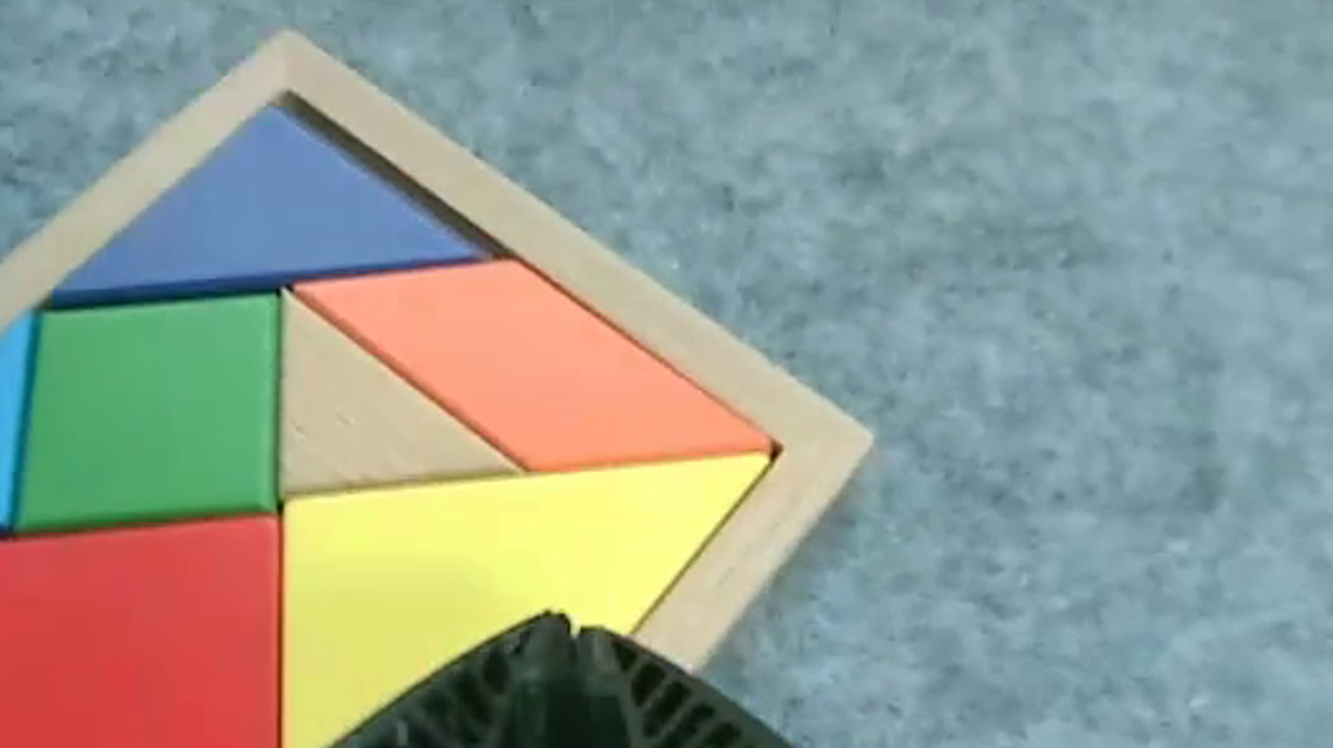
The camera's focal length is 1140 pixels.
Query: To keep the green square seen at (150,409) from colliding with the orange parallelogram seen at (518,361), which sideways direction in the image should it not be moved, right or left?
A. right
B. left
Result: A
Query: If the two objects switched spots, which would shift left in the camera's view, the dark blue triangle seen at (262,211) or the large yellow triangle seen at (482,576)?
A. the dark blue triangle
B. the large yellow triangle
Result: B
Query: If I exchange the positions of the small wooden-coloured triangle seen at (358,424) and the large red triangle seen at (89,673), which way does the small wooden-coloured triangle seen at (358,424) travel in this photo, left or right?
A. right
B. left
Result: B
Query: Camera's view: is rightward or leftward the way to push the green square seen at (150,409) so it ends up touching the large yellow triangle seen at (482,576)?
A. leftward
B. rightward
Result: B
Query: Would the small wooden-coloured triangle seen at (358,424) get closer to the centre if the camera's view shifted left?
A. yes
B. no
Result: A
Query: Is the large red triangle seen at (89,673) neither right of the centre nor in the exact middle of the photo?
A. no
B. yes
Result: B
